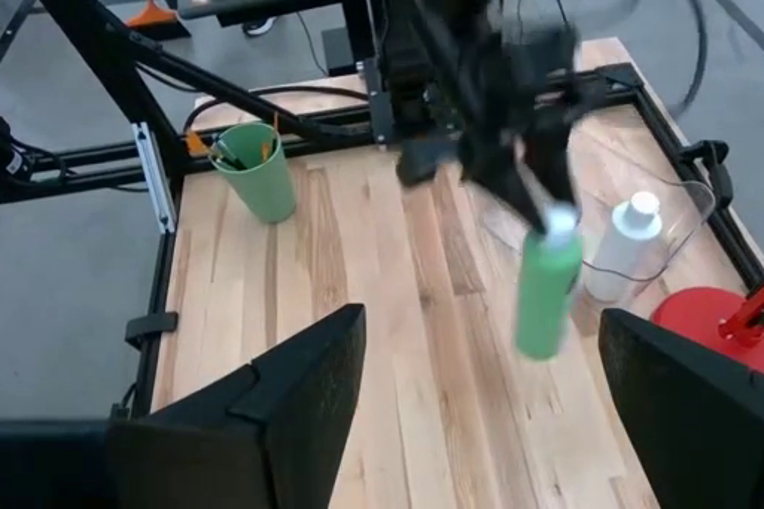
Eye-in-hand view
[request] How far do I need to slide sideways to line up with the bottle seen at (550, 271)? Give it in millimeters.
[reply] right: 76 mm
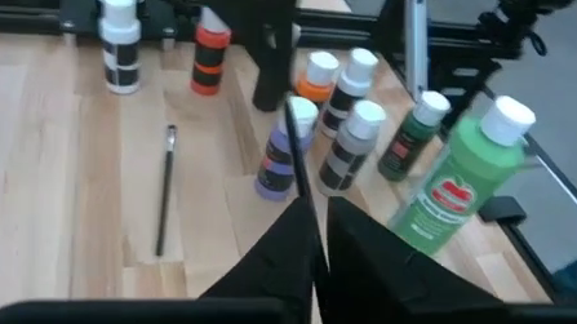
[request] How far do I need to slide sideways to line up with the green bottle seen at (480, 160)? Give it in millimeters.
[reply] right: 119 mm
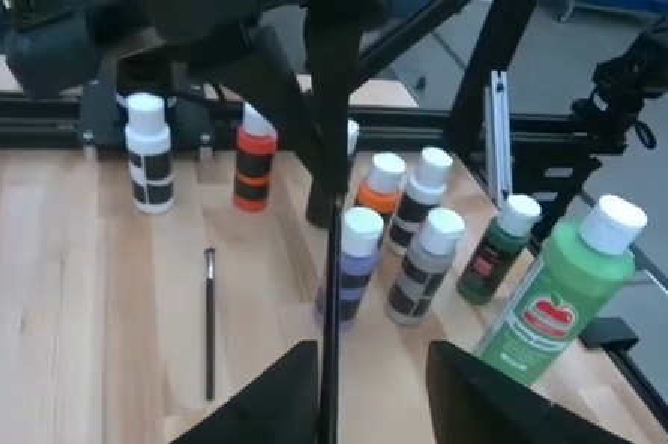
[request] How far do I need to slide sideways to line up with the green bottle seen at (577, 276)? Give it in millimeters.
[reply] right: 126 mm
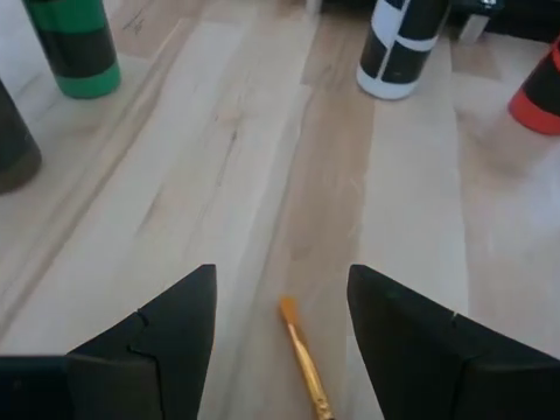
[request] How far do I need to slide sideways to line up with the bigger green bottle seen at (70, 22)? Give it in millimeters.
[reply] left: 93 mm
